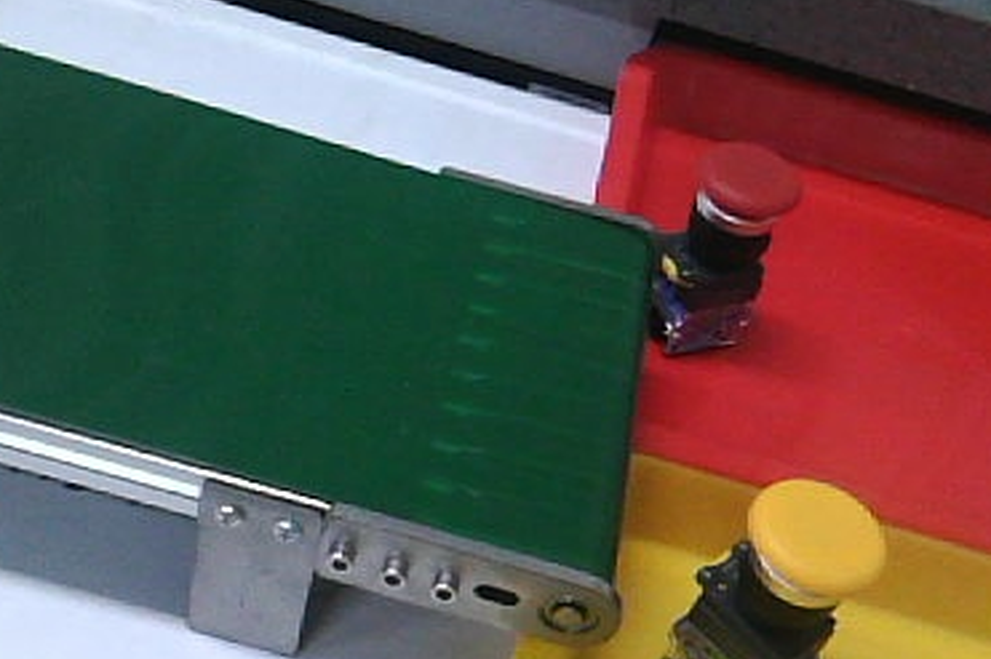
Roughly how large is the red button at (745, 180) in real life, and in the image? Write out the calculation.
Real span ≈ 3.4 cm
Edges: (707, 161), (795, 205)
Span in pixels = √((795 − 707)² + (205 − 161)²) = 98 px
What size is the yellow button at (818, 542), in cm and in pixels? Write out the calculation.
Real span ≈ 3.7 cm
Edges: (797, 479), (838, 601)
Span in pixels = √((838 − 797)² + (601 − 479)²) = 129 px
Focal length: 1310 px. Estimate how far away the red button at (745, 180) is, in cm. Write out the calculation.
Distance from the camera = focal length × real span ÷ span in pixels = 1310 × 3.4 ÷ 98 = 45.4 cm
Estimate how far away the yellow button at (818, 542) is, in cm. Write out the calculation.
Distance from the camera = focal length × real span ÷ span in pixels = 1310 × 3.7 ÷ 129 = 37.6 cm
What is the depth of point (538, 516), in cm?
35.2
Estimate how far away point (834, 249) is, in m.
0.568
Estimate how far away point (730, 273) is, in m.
0.479
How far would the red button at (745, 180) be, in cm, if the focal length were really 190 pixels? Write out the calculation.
Distance from the camera = focal length × real span ÷ span in pixels = 190 × 3.4 ÷ 98 = 6.6 cm
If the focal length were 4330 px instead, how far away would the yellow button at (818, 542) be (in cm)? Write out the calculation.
Distance from the camera = focal length × real span ÷ span in pixels = 4330 × 3.7 ÷ 129 = 124.2 cm
